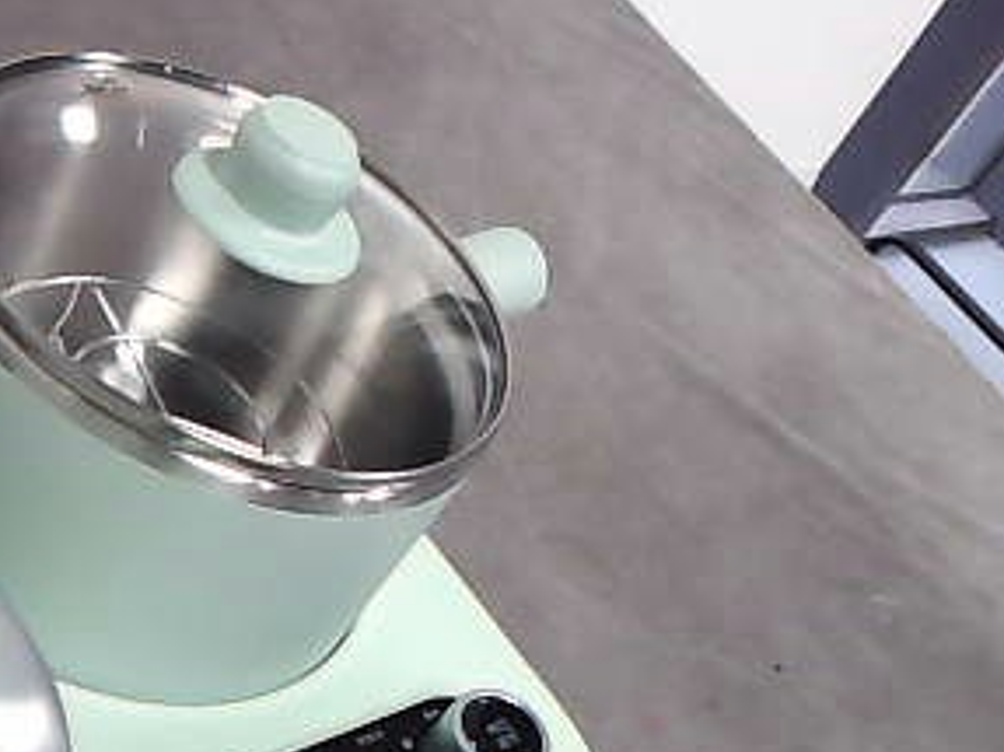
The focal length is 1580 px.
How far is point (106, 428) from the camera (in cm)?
35.2
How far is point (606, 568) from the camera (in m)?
0.66
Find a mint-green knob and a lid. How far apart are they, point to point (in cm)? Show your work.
Mint-green knob: pixel (271, 194), depth: about 38.0 cm
Lid: pixel (176, 246), depth: about 41.3 cm
Offset across the image: about 3.0 cm
Depth offset = 41.3 - 38.0 = 3.3 cm
Distance = sqrt(offset across the image^2 + depth offset^2) = sqrt(3.0^2 + 3.3^2) = 4.5 cm
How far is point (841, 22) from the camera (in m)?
1.48
